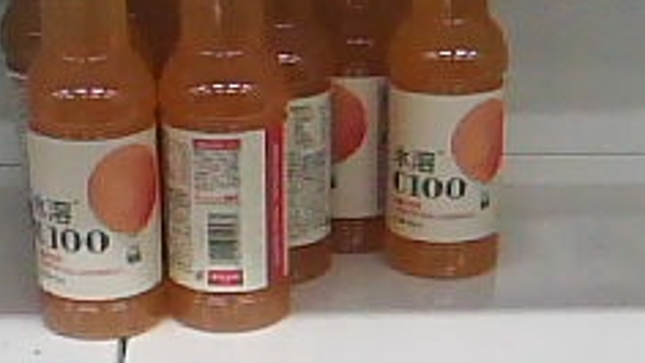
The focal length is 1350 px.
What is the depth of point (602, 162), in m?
0.880
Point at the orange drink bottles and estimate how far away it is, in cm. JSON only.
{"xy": [228, 118], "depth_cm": 63.2}
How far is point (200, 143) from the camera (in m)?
0.635
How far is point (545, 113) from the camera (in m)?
0.873
